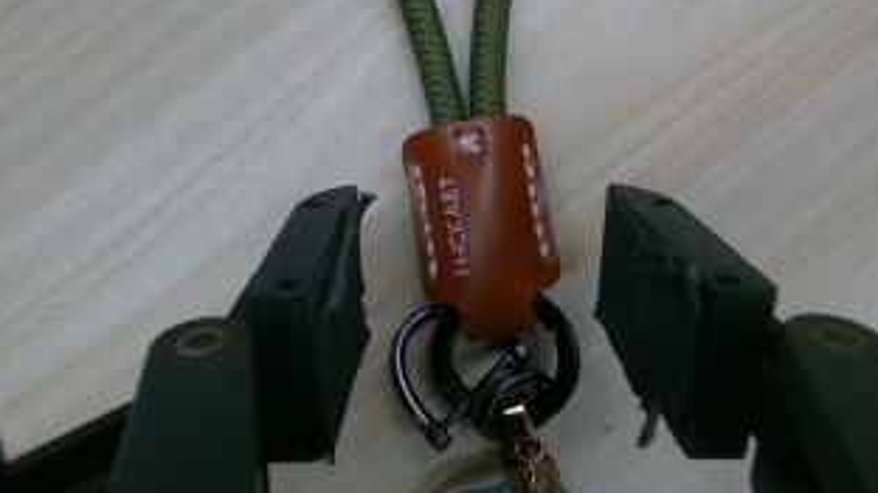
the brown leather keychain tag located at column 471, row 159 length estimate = 3.7 centimeters
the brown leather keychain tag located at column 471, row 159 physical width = 2.3 centimeters
